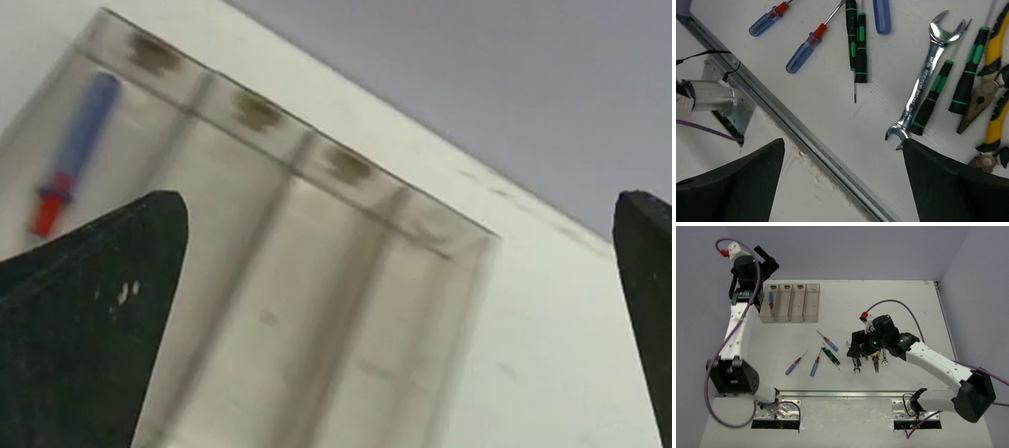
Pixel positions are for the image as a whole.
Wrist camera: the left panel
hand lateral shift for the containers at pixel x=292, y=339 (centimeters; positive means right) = -8.5
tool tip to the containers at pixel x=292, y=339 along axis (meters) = 0.116
